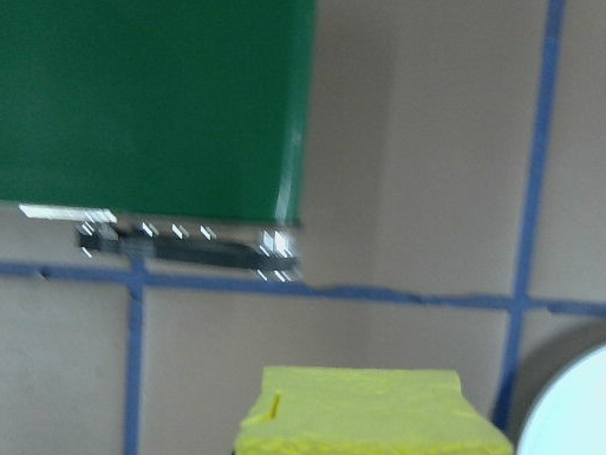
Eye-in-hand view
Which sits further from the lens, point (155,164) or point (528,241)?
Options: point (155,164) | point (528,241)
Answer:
point (528,241)
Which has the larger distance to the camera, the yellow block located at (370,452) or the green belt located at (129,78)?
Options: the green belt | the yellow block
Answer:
the green belt
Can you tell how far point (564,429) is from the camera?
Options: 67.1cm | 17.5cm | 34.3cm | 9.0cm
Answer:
34.3cm
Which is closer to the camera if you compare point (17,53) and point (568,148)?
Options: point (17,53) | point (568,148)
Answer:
point (17,53)
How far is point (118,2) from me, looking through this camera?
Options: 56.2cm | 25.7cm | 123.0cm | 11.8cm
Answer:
25.7cm
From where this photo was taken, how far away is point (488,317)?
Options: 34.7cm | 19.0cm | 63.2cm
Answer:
34.7cm
